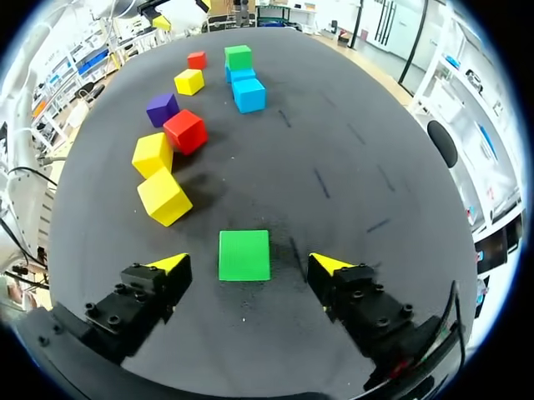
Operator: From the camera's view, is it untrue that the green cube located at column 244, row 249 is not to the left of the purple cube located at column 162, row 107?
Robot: no
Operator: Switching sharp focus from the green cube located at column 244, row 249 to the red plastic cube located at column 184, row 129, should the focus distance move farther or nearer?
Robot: farther
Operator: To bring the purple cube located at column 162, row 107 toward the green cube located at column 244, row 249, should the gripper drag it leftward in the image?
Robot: no
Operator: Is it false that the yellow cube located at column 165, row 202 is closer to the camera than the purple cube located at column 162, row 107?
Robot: no
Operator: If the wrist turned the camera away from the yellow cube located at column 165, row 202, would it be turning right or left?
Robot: right
